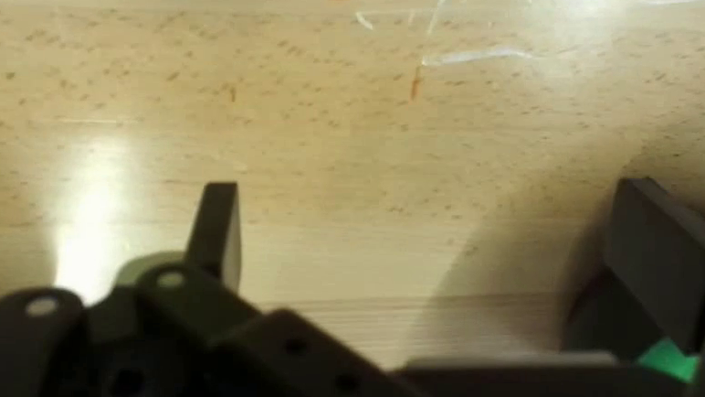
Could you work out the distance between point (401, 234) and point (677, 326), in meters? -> 0.143
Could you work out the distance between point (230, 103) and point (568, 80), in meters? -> 0.123
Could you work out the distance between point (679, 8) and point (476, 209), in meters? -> 0.102
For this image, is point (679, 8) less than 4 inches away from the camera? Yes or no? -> No.
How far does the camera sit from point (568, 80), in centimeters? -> 24.8
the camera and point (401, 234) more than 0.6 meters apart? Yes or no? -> No.
